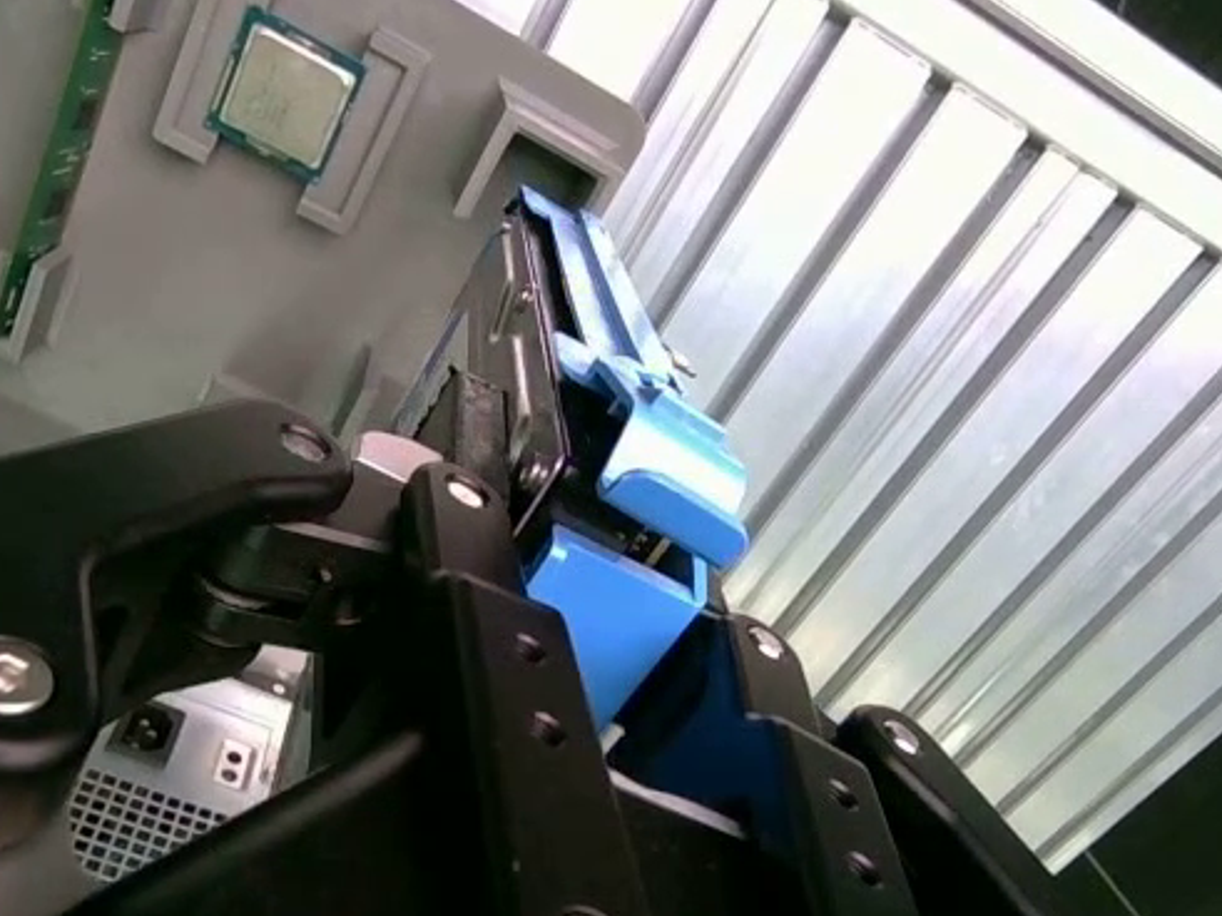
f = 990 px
**Question:** Ignore everything else; how wide is the processor chip?
a) 0.077 m
b) 0.036 m
c) 0.017 m
d) 0.008 m
**Answer:** b

**Question:** What's the camera depth reading for the processor chip?
a) 0.186 m
b) 0.289 m
**Answer:** b

